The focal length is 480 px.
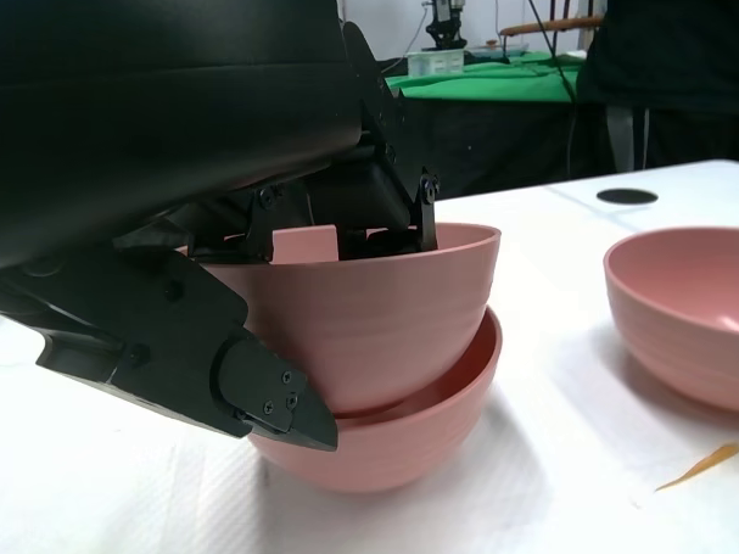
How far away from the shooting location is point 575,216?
0.48 metres

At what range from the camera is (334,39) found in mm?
90

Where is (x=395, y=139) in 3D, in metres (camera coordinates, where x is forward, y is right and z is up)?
(0.120, 0.006, 0.034)

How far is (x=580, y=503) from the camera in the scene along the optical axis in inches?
7.30

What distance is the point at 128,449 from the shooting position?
23.5cm

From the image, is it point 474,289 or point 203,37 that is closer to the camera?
point 203,37

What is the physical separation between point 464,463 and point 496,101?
764mm

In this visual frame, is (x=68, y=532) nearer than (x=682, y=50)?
Yes

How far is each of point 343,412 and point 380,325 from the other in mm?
35

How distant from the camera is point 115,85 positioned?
0.197 feet

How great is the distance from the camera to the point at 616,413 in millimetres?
227

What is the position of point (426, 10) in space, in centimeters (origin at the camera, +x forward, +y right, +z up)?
(124.2, 14.9, 69.6)

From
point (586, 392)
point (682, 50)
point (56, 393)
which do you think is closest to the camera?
point (586, 392)

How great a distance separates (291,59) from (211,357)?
0.198 ft

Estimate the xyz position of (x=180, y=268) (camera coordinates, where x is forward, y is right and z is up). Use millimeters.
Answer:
(94, -37, 2)

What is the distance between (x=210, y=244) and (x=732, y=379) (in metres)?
0.21

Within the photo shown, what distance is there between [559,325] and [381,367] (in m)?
0.20

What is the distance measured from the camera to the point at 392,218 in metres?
0.13

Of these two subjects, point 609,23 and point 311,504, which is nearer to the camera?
point 311,504

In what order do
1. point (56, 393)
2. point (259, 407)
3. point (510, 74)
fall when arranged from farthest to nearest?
point (510, 74) → point (56, 393) → point (259, 407)

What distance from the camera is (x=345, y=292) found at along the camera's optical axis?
12.4cm

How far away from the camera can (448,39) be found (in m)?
1.22
